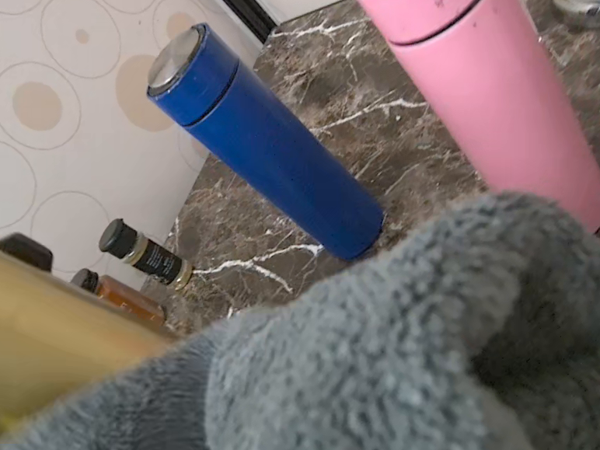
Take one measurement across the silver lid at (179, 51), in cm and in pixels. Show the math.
Physical size ≈ 5.5 cm
Edges: (149, 92), (199, 25)
Size in the image = sqrt((199 - 149)^2 + (92 - 25)^2) = 84 px
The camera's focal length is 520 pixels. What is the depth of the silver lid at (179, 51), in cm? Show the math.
Distance from the camera = focal length * physical size / size in the image = 520 * 5.5 / 84 = 34.0 cm
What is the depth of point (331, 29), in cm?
73.0
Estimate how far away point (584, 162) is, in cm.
31.6
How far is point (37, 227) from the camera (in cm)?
68.2
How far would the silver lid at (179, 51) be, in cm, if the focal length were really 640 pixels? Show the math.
Distance from the camera = focal length * physical size / size in the image = 640 * 5.5 / 84 = 41.9 cm
